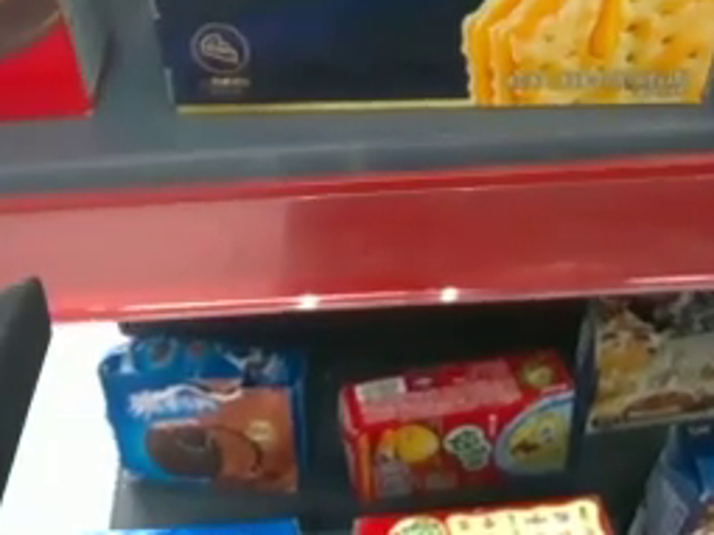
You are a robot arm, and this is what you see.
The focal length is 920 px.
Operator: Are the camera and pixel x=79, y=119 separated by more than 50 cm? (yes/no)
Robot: no
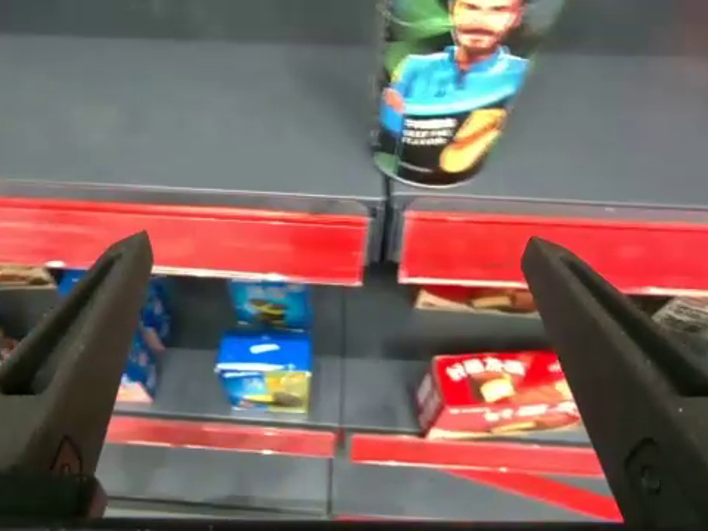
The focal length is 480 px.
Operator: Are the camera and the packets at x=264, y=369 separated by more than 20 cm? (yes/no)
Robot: yes
